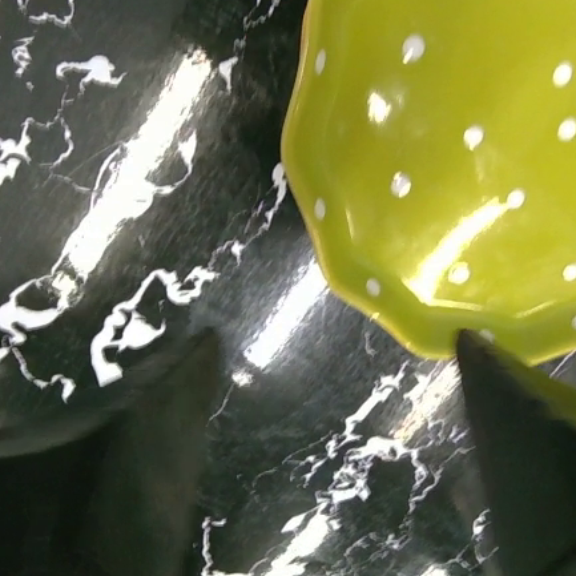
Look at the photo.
Sideways, where's the yellow-green dotted plate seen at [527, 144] compared to the fingertips (centimetres)? A rough figure will do.
=> right by 7 cm
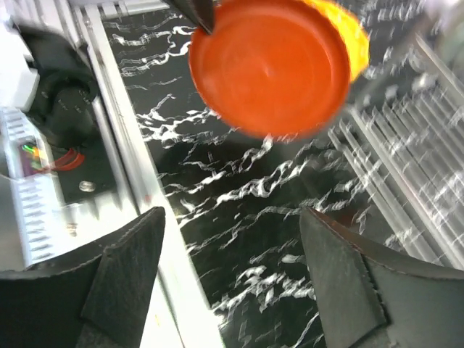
Sideways, where's the red-orange plate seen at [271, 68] compared to the fingertips (centimetres)? A rough figure will do.
=> right by 4 cm
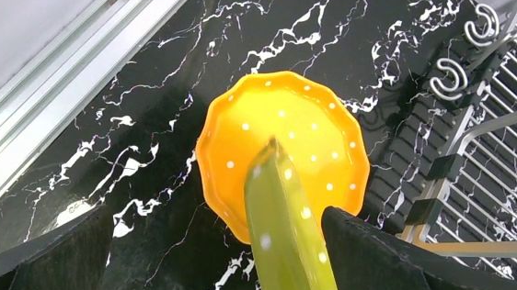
Sideways, where's the orange white-dotted plate seen at [283, 105] compared to the fingertips (centimetres)? A rough figure will do.
=> right by 7 cm
